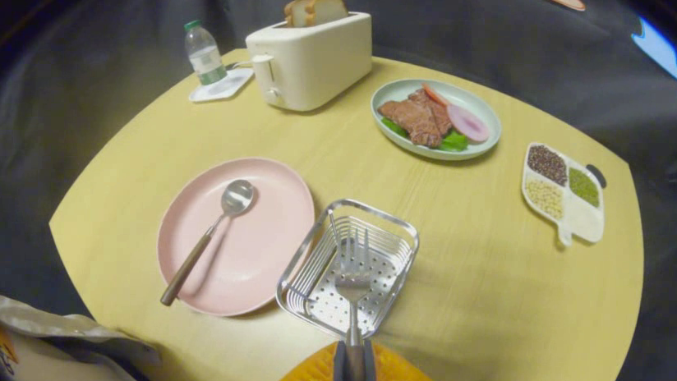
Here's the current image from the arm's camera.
Tell me the distance from the viewpoint to the point at column 240, row 309. Answer: 0.234 meters
Depth to the toaster at column 311, row 59, please. Answer: 0.346 meters
Guess how far the point at column 423, row 194 is from the lens. Answer: 0.327 meters
